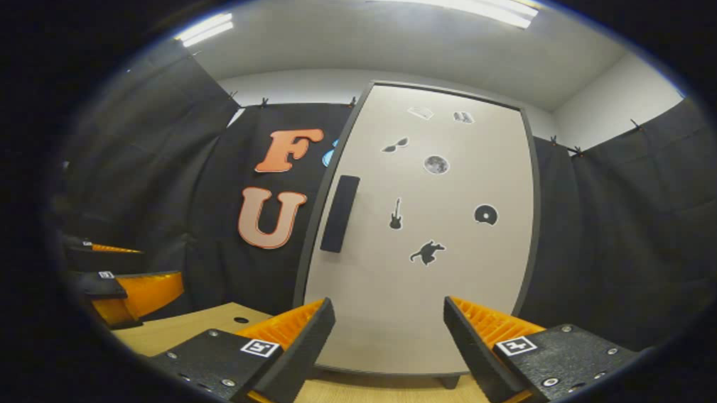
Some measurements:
[INFO] black vertical handle (x, y): x=340, y=213
[INFO] lens-to-spot at pixel x=240, y=323 distance: 55cm
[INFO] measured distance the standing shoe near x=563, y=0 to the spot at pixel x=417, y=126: Not in this picture
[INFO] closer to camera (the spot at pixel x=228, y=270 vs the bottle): Not in this picture
[INFO] depth to the spot at pixel x=409, y=156: 41cm
